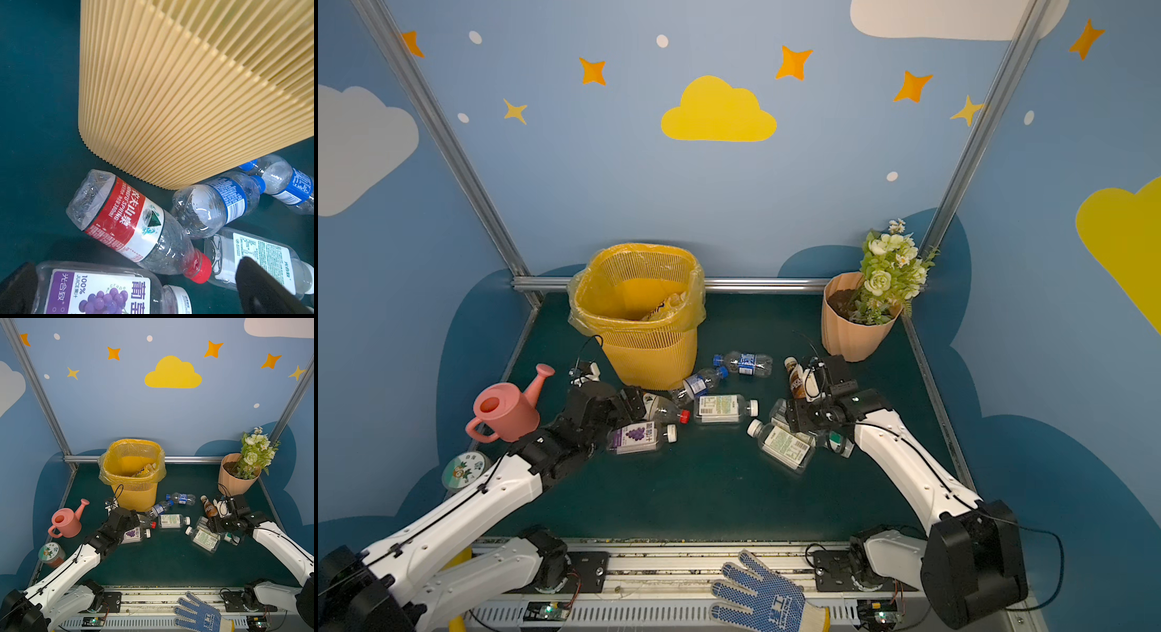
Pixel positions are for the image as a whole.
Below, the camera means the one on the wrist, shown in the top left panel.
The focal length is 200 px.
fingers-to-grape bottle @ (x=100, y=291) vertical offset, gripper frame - 9.5 cm down
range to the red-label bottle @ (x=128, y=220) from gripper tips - 9.1 cm
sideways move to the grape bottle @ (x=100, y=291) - 2.9 cm left
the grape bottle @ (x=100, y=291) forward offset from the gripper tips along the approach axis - 4.9 cm
